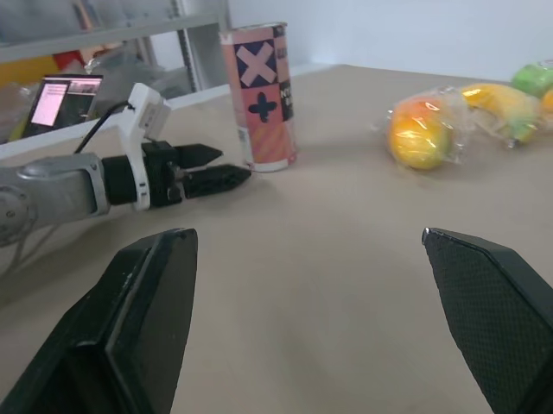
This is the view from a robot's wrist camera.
Query: What's the depth to the wrapped orange fruit at (423, 134)? Give it in cm. Roughly is fine. Leave out the unit.
Result: 32
Query: The wrapped orange fruit at (423, 134) to the point at (277, 149), how far? Give it in cm. Roughly is fine. Leave out the unit.
Result: 15
Query: Estimate depth: the point at (270, 194). Give it in cm. Roughly is fine. Leave out the unit.
Result: 33
Query: Camera-to-point at (272, 60) range? Give it in cm. Roughly is fine. Leave out the unit.
Result: 33
Query: camera to the point at (79, 172) longer than camera to the point at (476, 272)? (Y/N)
Result: Y
Query: Need depth of the point at (319, 236) from the camera. Give it in cm. Roughly is fine. Leave out the unit.
Result: 26
Query: Tell me how far into the scene the point at (277, 149) sits, measured from the camera. Give it in cm. Roughly is fine. Leave out the unit.
Result: 37
